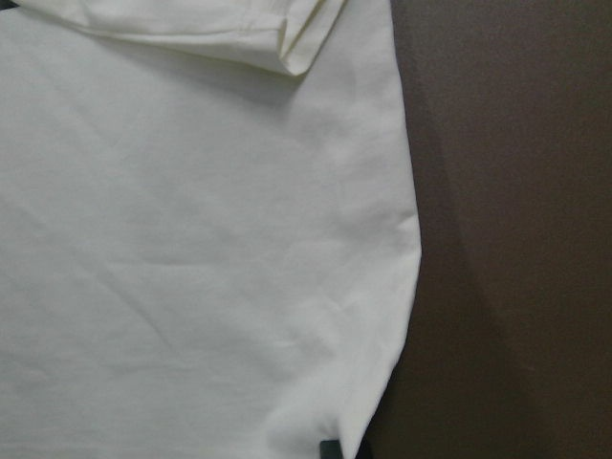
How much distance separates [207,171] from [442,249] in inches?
4.46

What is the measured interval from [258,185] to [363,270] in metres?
0.062

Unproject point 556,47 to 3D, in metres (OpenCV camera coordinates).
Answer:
(0.104, -0.076, 0.185)

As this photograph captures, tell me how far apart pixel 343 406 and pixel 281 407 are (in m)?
0.032

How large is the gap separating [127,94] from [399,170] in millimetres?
138

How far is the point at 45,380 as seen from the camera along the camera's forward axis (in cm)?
22.2

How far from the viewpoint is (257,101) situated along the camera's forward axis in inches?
8.20

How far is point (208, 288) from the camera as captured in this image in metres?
0.209

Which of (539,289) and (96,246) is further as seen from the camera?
(96,246)

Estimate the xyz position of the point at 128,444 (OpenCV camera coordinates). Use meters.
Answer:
(-0.086, 0.104, 0.213)

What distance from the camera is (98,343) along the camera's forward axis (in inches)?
8.56

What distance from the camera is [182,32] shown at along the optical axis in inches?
8.23

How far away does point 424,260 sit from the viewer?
0.191 metres

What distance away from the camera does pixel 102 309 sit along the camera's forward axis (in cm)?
21.8

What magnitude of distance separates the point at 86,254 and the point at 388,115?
16.1 centimetres

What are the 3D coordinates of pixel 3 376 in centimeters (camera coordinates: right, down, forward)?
(-15.6, 7.6, 22.6)

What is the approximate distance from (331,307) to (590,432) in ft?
0.378

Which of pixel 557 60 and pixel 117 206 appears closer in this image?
pixel 557 60

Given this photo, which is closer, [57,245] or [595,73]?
[595,73]

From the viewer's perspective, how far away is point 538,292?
183mm

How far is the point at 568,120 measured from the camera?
0.183 metres
